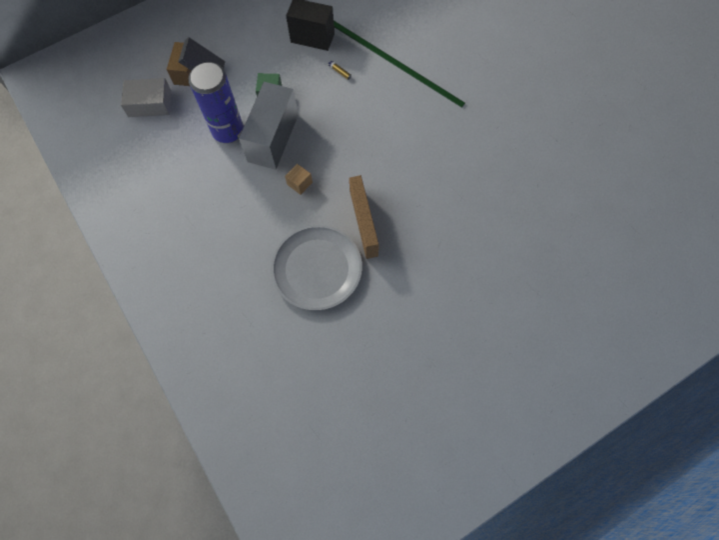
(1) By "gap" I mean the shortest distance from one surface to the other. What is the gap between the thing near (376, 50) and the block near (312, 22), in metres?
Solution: 0.01
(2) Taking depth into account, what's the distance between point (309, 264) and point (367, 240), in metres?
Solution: 0.10
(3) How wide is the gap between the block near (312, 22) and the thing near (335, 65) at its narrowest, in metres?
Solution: 0.03
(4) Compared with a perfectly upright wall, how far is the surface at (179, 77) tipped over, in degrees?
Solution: 0
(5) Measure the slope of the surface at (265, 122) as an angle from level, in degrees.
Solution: 0
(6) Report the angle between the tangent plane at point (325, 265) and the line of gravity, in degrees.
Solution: 90
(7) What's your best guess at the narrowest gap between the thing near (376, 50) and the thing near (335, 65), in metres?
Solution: 0.06
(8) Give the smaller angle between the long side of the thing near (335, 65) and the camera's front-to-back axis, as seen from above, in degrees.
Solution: 46
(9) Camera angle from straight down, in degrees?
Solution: 21
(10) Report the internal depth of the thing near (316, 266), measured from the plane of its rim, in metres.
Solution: 0.01
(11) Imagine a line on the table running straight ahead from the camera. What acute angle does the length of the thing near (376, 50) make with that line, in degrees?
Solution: 49
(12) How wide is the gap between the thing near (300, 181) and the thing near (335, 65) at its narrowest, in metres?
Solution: 0.19
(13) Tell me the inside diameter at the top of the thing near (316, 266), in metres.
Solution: 0.12
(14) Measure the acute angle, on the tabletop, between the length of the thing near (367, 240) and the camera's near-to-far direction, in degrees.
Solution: 10
